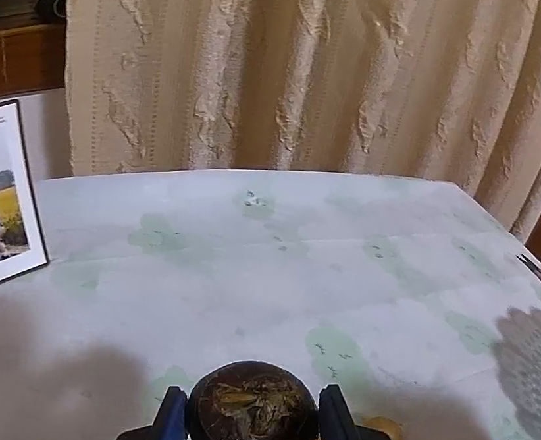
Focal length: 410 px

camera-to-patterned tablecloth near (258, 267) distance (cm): 35.4
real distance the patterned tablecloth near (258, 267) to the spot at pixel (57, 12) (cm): 50.9
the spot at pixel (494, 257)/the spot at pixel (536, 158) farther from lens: spot at pixel (536, 158)
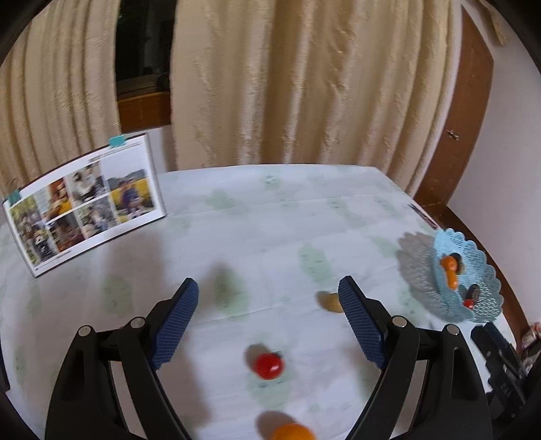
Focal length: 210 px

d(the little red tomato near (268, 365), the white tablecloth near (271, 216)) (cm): 23.7
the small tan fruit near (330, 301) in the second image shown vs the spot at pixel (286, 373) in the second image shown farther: small tan fruit near (330, 301) in the second image shown
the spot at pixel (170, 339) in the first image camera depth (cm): 26.9
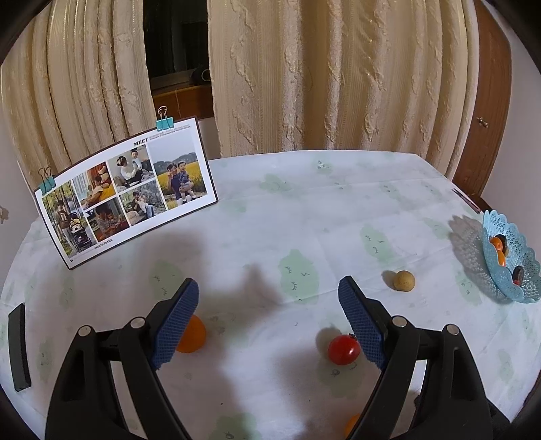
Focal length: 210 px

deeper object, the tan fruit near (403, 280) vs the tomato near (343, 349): tan fruit
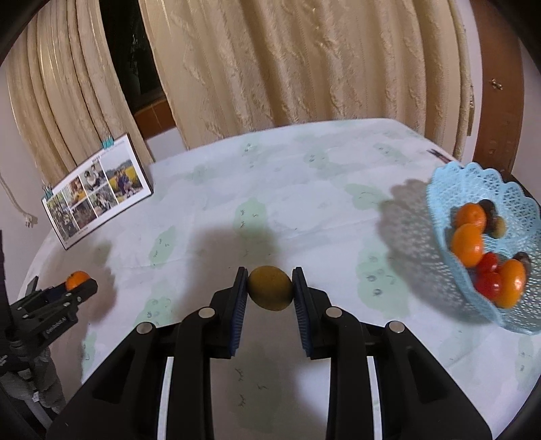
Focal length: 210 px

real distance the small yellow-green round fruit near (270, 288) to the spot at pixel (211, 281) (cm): 10.9
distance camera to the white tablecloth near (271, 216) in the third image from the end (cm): 35.0
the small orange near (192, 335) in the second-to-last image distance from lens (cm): 15.3
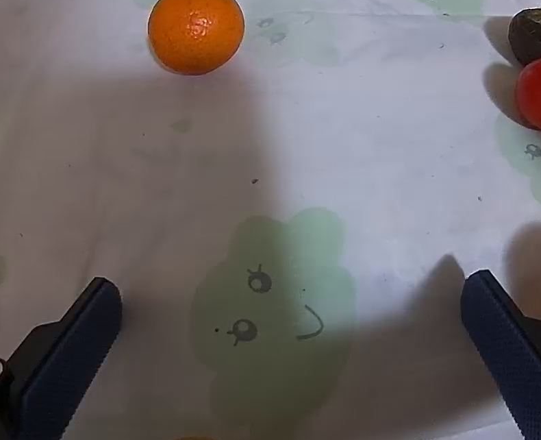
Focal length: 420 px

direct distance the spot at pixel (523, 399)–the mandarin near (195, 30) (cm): 15.4
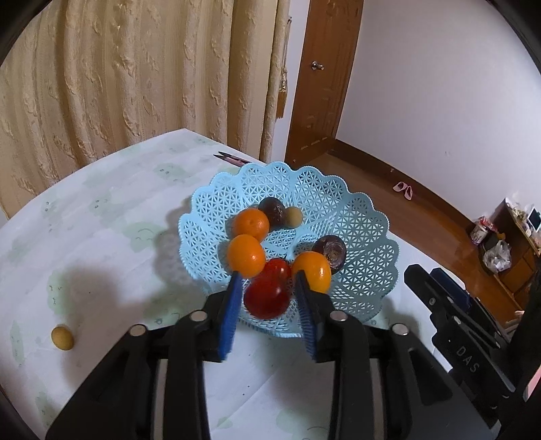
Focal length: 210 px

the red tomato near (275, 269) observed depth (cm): 18.2
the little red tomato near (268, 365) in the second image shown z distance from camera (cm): 15.9
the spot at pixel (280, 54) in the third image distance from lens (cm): 39.4
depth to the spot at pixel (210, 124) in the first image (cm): 57.7
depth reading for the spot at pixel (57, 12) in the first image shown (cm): 50.5
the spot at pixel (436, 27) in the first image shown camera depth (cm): 72.2
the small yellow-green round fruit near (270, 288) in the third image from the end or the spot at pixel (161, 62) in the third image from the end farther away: spot at pixel (161, 62) in the third image from the end
